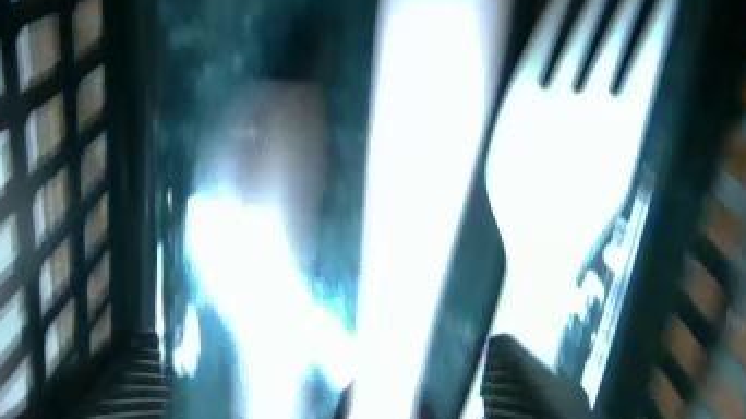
> In the camera's view, would moving the gripper a little to the right bring it sideways nearer to the white fork at (570, 147)?
Yes.
> Someone behind the camera has a finger on the rounded white handle at (435, 173). Should I tell them to slide it left or right to reach the white fork at (570, 147)?
Right.
